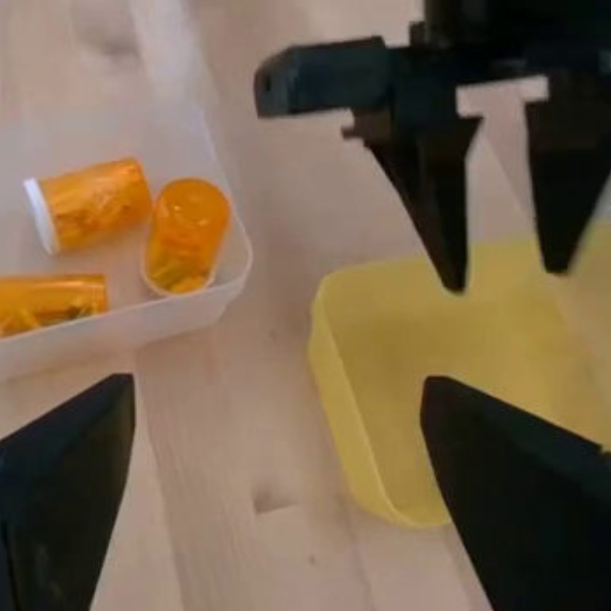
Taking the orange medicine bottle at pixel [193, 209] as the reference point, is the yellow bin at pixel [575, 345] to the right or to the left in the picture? Right
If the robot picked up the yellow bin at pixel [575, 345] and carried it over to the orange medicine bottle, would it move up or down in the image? Up
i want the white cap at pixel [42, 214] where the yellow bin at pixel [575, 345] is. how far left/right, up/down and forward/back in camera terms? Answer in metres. Right 0.322 metres, then down 0.077 metres, then forward 0.021 metres
